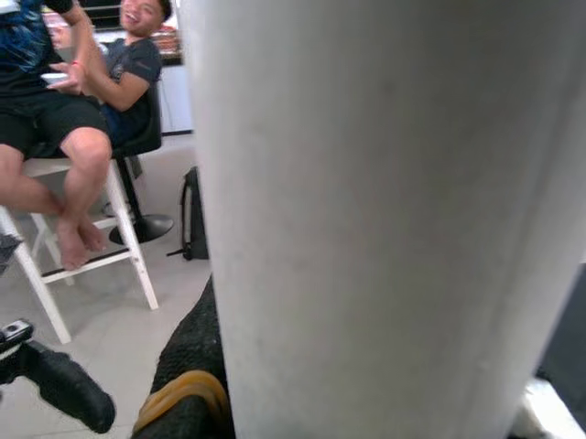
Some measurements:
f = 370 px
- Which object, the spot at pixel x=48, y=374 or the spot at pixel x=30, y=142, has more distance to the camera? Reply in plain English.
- Given the spot at pixel x=48, y=374 and the spot at pixel x=30, y=142, the farther one from the lens is the spot at pixel x=30, y=142.
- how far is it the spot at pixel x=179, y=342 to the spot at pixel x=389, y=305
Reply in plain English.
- The straight-line distance between the spot at pixel x=179, y=342 and the spot at pixel x=389, y=305 is 1.5 inches.
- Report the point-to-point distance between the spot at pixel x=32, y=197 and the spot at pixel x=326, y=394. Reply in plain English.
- From the spot at pixel x=32, y=197 to the spot at pixel x=326, y=394 it is 43.4 inches.
